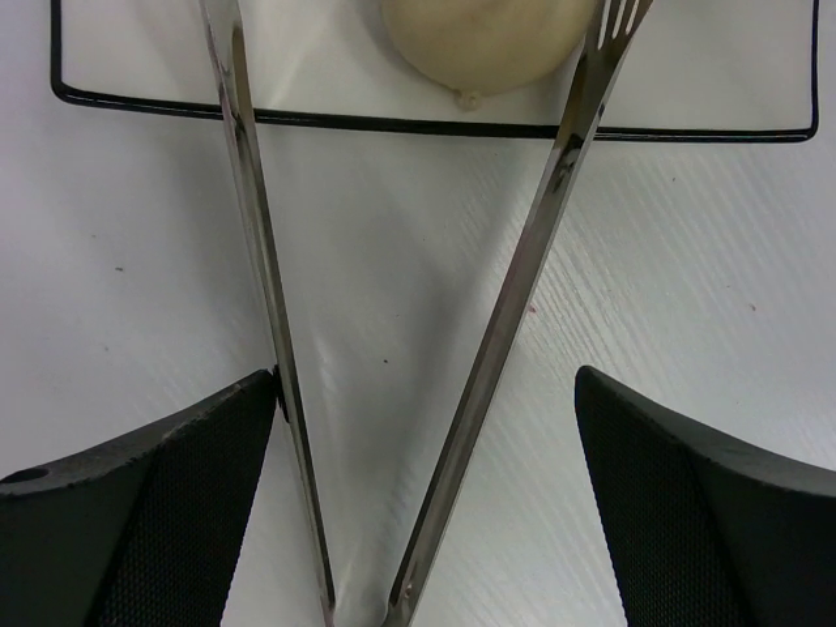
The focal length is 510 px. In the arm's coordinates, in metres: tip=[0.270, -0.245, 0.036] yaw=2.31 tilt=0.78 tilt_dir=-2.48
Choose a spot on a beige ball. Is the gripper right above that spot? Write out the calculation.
Beige ball: at (480, 48)
Going straight down, the gripper lands at: (414, 361)
Error right in the picture ≈ 0.015 m
Error up in the picture ≈ 0.088 m
Picture right, in the arm's axes = (cos(yaw), sin(yaw)) = (cos(2.31), sin(2.31)) = (-0.674, 0.739)
Picture up, in the arm's axes = (-sin(yaw), cos(yaw)) = (-0.739, -0.674)
Move = error right * picture right + error up * picture up = 0.015 * (-0.674, 0.739) + 0.088 * (-0.739, -0.674) = (-0.075, -0.048) m
New position = tip + move = (0.270, -0.245) + (-0.075, -0.048) = (0.195, -0.293) m
Distance to move = sqrt((-0.075)^2 + (-0.048)^2) = 0.089 m
Lined up (within 0.02 m)? 0.089 >= 0.02, so no
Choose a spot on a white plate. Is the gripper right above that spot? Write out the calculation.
White plate: at (712, 64)
Going straight down, the gripper lands at: (414, 361)
Error right in the picture ≈ 0.093 m
Error up in the picture ≈ 0.095 m
Picture right, in the arm's axes = (cos(yaw), sin(yaw)) = (cos(2.31), sin(2.31)) = (-0.674, 0.739)
Picture up, in the arm's axes = (-sin(yaw), cos(yaw)) = (-0.739, -0.674)
Move = error right * picture right + error up * picture up = 0.093 * (-0.674, 0.739) + 0.095 * (-0.739, -0.674) = (-0.133, 0.005) m
New position = tip + move = (0.270, -0.245) + (-0.133, 0.005) = (0.137, -0.240) m
Distance to move = sqrt((-0.133)^2 + 0.005^2) = 0.133 m
Lined up (within 0.02 m)? 0.133 >= 0.02, so no
